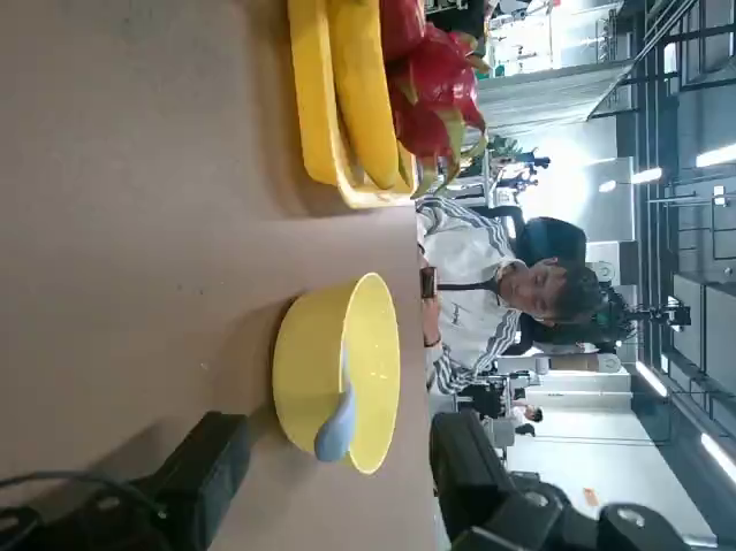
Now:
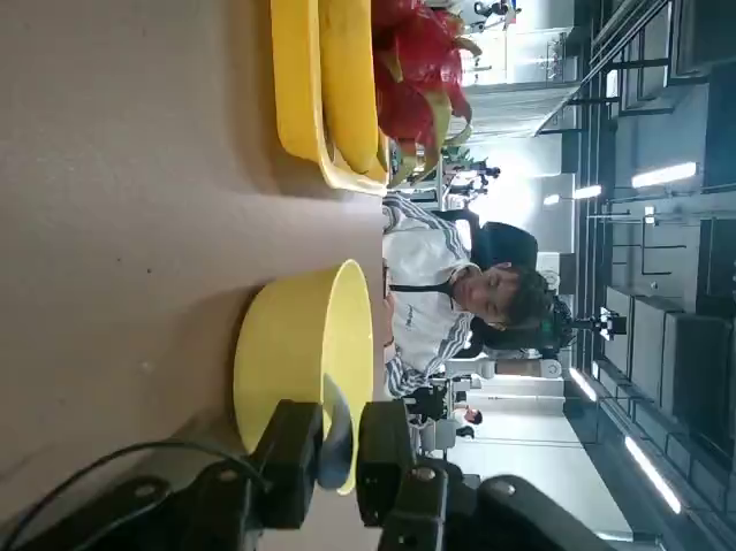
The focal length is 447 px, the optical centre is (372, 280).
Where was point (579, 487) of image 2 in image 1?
[653, 487]
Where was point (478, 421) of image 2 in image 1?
[538, 419]
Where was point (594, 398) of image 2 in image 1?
[665, 393]
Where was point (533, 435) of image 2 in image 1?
[599, 433]
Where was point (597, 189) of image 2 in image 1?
[657, 171]
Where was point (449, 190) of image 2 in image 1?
[497, 184]
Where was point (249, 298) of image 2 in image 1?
[284, 309]
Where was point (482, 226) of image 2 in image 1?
[526, 221]
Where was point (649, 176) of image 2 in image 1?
[716, 153]
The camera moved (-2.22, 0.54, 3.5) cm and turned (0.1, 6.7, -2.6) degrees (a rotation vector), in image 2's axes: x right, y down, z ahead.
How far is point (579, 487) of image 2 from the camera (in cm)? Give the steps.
Same point in image 1: (653, 487)
Lens distortion: small
With the camera's turn undone = (653, 487) rotated by (-0.1, -6.7, 2.6) degrees = (576, 486)
Parallax in x = 576 - 579 = -3 px, too small to triangulate
Estimated depth ≈ 546.4 cm
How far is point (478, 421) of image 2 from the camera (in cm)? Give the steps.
Same point in image 1: (538, 419)
Lens distortion: small
With the camera's turn undone = (538, 419) rotated by (-0.1, -6.7, 2.6) degrees = (475, 421)
Parallax in x = 475 - 478 = -3 px, too small to triangulate
Estimated depth ≈ 633.5 cm
